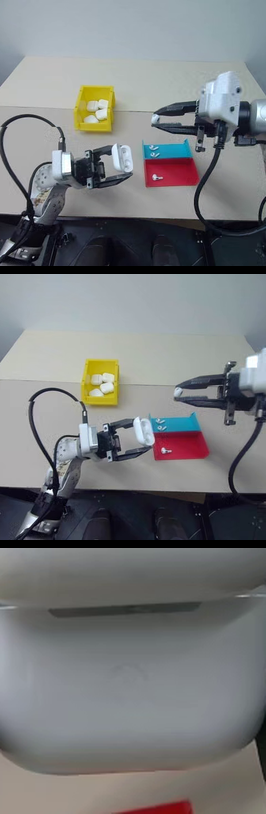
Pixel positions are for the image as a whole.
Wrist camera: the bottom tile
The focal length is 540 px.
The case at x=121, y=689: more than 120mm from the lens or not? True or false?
false

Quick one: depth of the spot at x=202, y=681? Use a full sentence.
The spot at x=202, y=681 lies at roughly 86mm from the camera.

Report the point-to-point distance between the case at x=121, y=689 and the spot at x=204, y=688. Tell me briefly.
Straight-line distance, the case at x=121, y=689 to the spot at x=204, y=688: 13mm.

